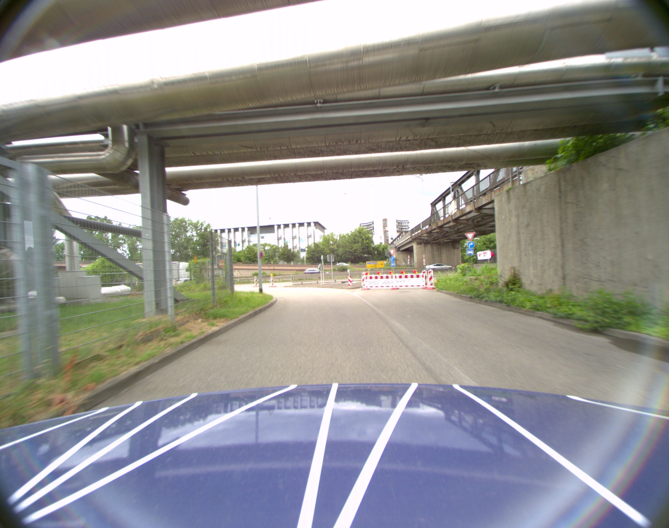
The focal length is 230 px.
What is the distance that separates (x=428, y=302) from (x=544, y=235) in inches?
188

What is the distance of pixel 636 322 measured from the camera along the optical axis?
4594mm

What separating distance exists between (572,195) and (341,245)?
210 feet

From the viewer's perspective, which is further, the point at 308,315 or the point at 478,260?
the point at 478,260

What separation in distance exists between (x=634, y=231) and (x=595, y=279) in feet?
4.67

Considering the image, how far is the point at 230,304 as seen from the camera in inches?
361

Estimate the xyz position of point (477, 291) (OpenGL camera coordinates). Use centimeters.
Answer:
(644, -113, -1072)

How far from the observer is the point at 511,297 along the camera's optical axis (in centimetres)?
873

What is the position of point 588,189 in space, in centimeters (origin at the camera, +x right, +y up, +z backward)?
(658, 202, -612)

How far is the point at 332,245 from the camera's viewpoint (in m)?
72.3

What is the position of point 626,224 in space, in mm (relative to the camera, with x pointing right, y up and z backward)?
(6632, 965, -5358)

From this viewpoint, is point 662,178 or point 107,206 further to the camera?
point 662,178

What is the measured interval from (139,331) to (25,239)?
2.70 meters

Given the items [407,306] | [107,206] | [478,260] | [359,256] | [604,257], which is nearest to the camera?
[107,206]

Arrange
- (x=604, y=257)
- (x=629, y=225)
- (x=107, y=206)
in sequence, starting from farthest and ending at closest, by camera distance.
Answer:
1. (x=604, y=257)
2. (x=629, y=225)
3. (x=107, y=206)

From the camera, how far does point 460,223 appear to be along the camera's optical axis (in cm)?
2443

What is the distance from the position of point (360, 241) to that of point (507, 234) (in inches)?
2421

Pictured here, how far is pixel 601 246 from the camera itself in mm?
5892

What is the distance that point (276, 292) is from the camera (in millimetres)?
21567

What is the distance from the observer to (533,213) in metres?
7.92

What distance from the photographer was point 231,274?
10096mm

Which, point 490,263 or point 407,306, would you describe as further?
point 490,263

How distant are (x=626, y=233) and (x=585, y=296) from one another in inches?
74.1
